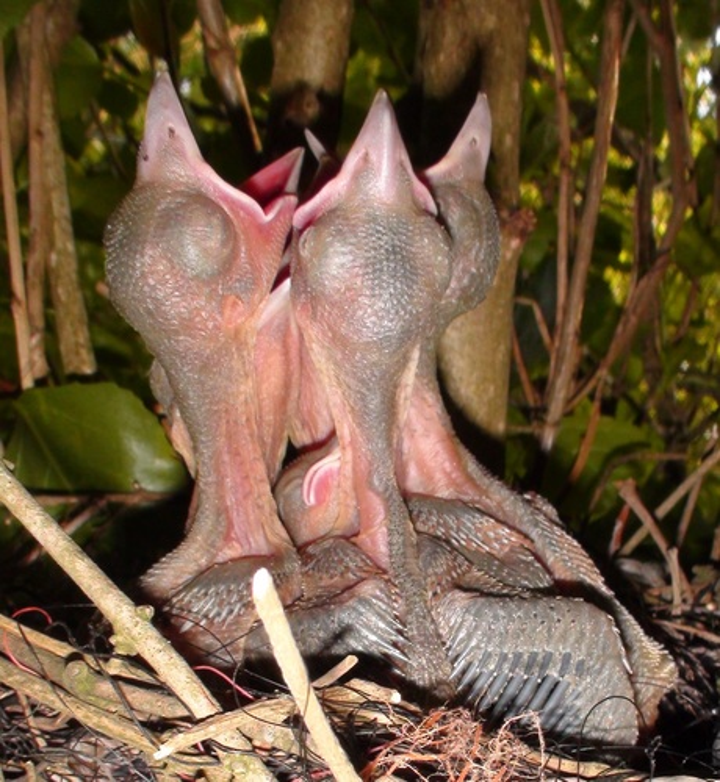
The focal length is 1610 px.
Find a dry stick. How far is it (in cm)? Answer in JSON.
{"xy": [64, 251], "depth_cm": 41.1}
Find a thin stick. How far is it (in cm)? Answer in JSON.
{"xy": [659, 540], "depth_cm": 36.2}
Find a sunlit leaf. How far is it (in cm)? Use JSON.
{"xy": [91, 441], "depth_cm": 36.6}
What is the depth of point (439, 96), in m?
0.36
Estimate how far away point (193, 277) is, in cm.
28.8
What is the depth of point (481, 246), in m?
0.31
